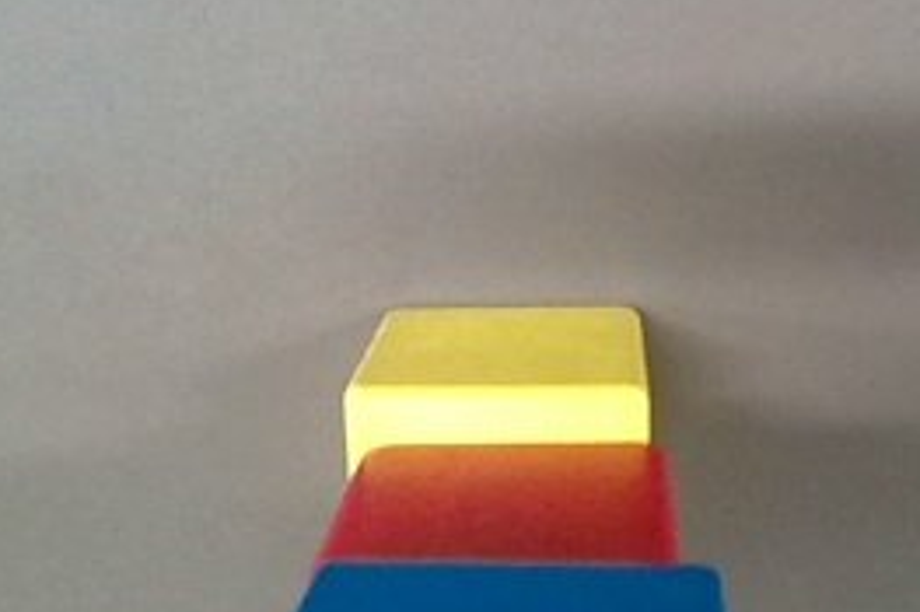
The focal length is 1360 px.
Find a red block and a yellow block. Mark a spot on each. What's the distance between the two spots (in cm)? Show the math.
Red block: at (421, 498), depth ≈ 20.0 cm
Yellow block: at (505, 372), depth ≈ 22.5 cm
Gap across the image ≈ 2.0 cm
Depth gap = 22.5 − 20.0 = 2.5 cm
Total distance = √(gap across the image² + depth gap²) = √(2.0² + 2.5²) = 3.2 cm
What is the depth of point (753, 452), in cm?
27.3
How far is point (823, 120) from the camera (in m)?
0.26
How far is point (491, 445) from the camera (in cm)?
21.6
